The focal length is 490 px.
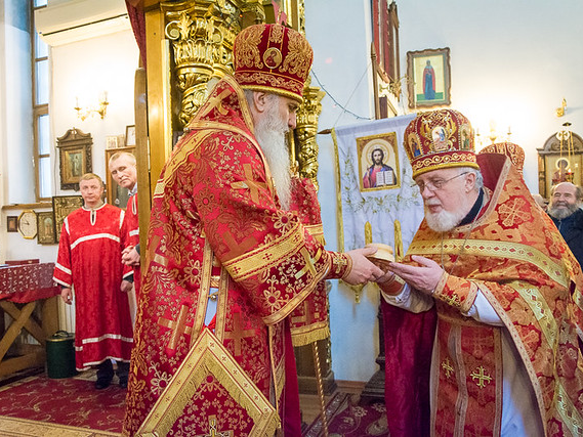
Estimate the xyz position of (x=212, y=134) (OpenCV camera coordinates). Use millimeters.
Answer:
(-279, -296, 1724)

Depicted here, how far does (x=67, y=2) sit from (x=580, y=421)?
25.3 feet

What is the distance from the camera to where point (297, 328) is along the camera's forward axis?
2314 millimetres

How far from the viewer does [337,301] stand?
14.8ft

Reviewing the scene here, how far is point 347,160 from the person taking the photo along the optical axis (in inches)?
168

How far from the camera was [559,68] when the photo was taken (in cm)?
902

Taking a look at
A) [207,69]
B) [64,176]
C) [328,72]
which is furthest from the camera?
[64,176]

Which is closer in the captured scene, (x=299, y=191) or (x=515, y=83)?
(x=299, y=191)

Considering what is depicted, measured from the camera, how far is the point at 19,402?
4.55m

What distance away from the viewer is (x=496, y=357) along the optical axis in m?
1.98

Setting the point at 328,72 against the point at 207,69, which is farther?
the point at 328,72

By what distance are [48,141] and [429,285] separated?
7.44 meters

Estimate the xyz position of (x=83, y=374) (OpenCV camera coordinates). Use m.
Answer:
(-2.37, 1.77, 5.53)

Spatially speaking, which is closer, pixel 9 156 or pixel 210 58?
pixel 210 58

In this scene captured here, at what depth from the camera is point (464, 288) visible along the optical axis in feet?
6.08

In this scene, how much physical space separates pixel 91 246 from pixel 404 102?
18.6 ft

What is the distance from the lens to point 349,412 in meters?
3.92

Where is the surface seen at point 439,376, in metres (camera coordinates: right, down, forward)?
(0.64, 0.69, 2.16)

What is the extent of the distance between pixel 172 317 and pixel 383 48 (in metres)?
4.75

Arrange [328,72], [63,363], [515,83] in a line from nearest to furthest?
[328,72]
[63,363]
[515,83]

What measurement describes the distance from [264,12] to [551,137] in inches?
299

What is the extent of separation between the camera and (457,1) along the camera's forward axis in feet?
31.6

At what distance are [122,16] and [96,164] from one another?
2033mm
